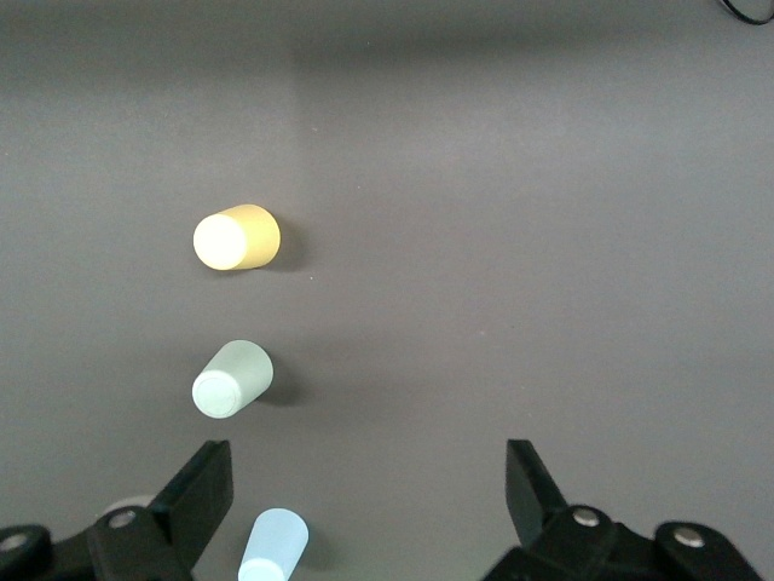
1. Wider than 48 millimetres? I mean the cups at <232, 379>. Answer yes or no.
yes
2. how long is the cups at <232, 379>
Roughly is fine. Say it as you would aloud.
one hundred two millimetres
